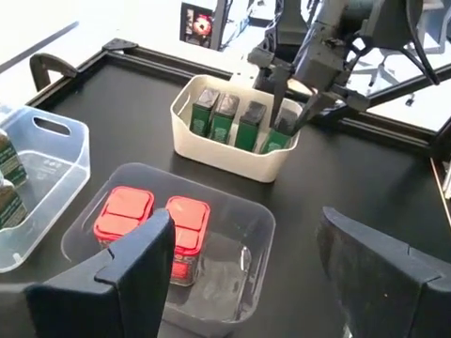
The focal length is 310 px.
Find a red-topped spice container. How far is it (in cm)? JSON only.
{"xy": [190, 210], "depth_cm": 32.6}
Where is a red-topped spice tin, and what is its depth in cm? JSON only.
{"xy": [127, 209], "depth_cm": 31.7}
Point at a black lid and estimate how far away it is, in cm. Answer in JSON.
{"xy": [253, 116], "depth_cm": 46.9}
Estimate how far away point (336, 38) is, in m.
0.377
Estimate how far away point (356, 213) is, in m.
0.478
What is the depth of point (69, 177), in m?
0.387
